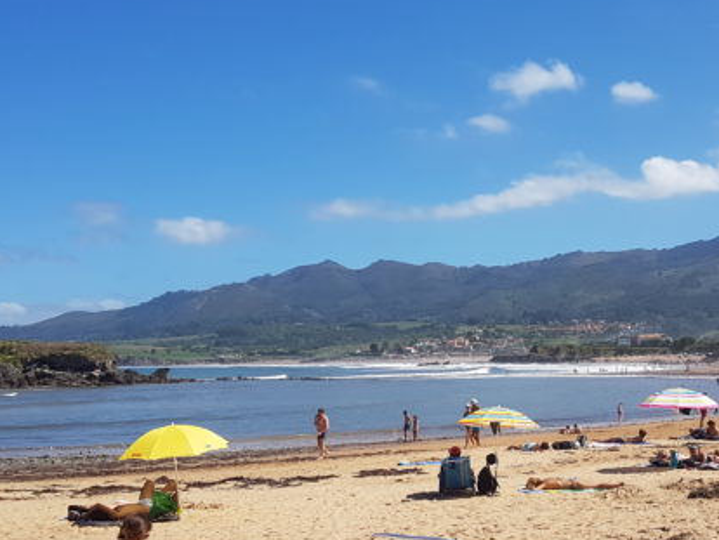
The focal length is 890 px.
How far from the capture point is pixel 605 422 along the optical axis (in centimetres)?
3657

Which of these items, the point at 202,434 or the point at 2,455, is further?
the point at 2,455

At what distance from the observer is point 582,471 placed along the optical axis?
55.8 feet

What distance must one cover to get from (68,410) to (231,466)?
34608mm

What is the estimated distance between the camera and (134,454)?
1367 centimetres

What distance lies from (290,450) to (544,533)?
67.8 ft

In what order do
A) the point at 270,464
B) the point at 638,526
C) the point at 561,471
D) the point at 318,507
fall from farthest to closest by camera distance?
the point at 270,464
the point at 561,471
the point at 318,507
the point at 638,526

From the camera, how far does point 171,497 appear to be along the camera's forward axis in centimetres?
1327

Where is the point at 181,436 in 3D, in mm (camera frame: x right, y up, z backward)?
(-2704, -2565, -13673)

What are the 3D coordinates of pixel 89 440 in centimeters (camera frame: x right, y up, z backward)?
(-1100, -702, -3690)

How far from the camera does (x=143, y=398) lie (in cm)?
7036

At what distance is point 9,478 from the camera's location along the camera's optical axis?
80.0 ft

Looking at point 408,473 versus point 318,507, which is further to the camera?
point 408,473

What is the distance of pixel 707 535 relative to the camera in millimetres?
9414

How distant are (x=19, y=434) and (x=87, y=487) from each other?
2077 centimetres

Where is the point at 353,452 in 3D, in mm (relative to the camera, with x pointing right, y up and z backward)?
(-191, -5920, -28510)

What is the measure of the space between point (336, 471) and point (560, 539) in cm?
1230

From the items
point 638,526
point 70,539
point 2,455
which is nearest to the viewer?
point 638,526

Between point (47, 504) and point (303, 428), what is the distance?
962 inches

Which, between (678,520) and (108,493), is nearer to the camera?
(678,520)

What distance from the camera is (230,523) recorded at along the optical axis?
13.0m

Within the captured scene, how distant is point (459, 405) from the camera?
2120 inches

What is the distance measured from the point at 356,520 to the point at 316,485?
6095mm
